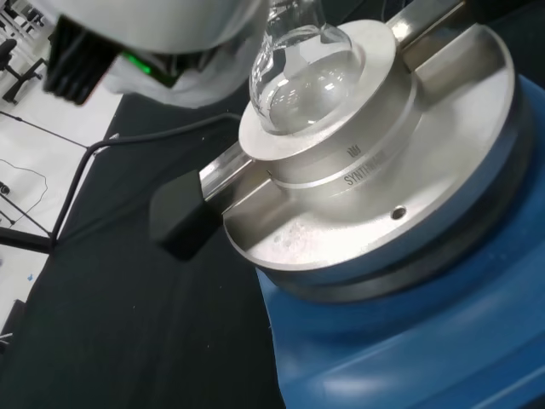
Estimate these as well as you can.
Prompt: How far does the camera sit from the point at column 113, row 178? Give it in cm.
Response: 58.7 cm

Prompt: Seen from the camera, which is farther off, the point at column 102, row 284 or the point at column 69, row 122?
Response: the point at column 69, row 122

Prompt: What's the distance from my viewpoint to the point at column 78, row 131? Give it in cm.
Response: 254.1 cm

Prompt: How far is the point at column 16, row 243 from where the picture was taken? Give it in cm.
Response: 61.1 cm

Prompt: Please compute the straight-line distance between the point at column 2, row 131 and the point at column 69, row 122. Give it in cm.
Response: 99.9 cm

